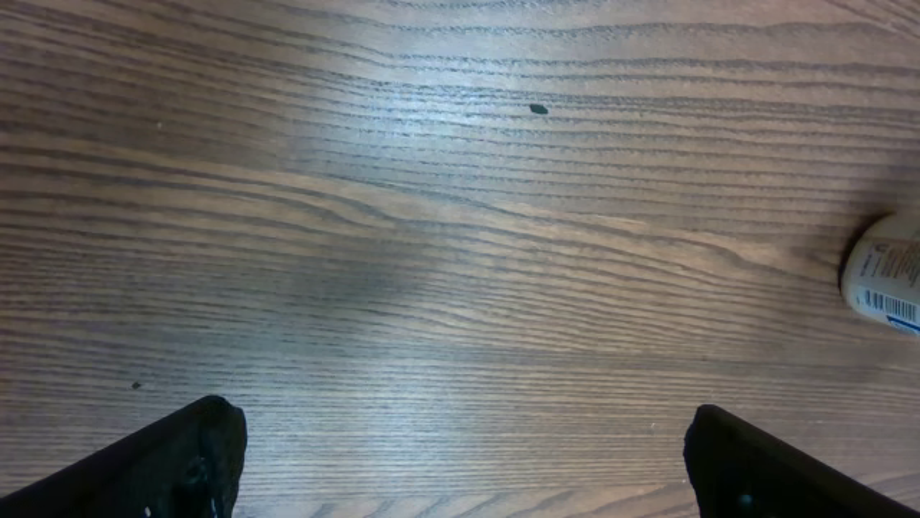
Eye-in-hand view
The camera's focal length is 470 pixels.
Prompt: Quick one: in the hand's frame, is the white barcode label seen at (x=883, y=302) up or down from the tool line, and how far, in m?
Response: The up/down offset of the white barcode label seen at (x=883, y=302) from the tool axis, in gripper coordinates, is 0.065 metres down.

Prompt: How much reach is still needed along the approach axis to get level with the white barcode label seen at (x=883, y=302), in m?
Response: The remaining forward travel before the fingers are even with the white barcode label seen at (x=883, y=302) is 0.156 metres.

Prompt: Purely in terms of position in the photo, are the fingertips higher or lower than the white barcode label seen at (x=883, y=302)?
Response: The fingertips are lower in the photo.

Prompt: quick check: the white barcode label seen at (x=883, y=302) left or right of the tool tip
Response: With respect to the fingers, the white barcode label seen at (x=883, y=302) is located on the right.

